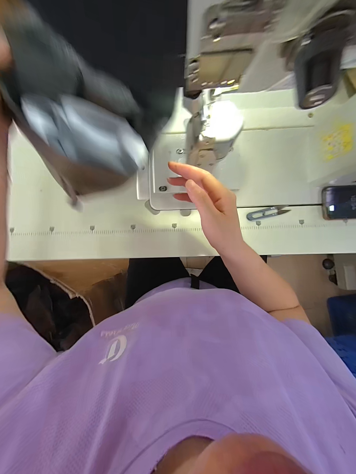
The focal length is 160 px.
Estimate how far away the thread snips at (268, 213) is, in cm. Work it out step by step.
Edge pixels: (246, 217), (287, 206)
True span ≈ 10.0 cm
Apparent span = √((287 − 246)² + (217 − 206)²) = 42 px
Depth = focal length × true span ÷ apparent span = 160 × 10.0 ÷ 42 = 38.1 cm
